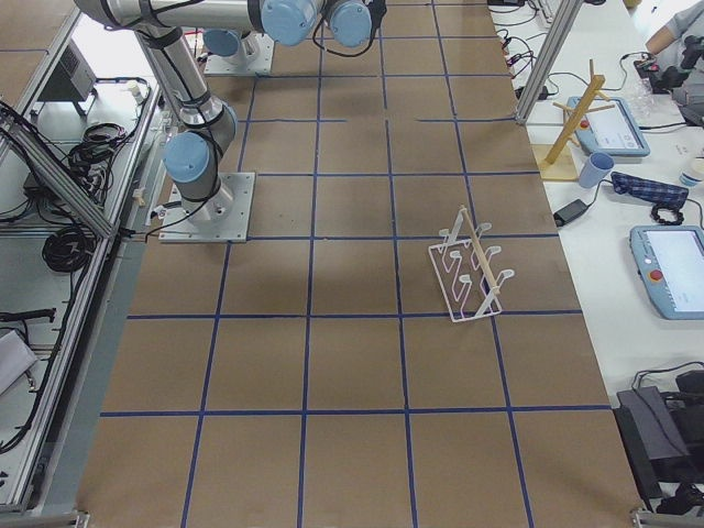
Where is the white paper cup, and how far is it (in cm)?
(694, 175), 131.1 cm
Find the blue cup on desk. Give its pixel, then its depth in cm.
(598, 165), 130.5 cm
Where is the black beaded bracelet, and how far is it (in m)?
(680, 218), 1.294 m
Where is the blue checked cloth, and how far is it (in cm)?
(656, 191), 131.0 cm
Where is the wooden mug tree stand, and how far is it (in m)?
(561, 161), 1.402 m
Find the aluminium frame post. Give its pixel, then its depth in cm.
(537, 83), 126.8 cm
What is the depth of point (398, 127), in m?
1.403
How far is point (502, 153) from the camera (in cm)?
134.3
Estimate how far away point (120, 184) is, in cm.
212.6
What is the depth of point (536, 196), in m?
1.253
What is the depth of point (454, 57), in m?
1.590
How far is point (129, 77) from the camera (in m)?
2.460
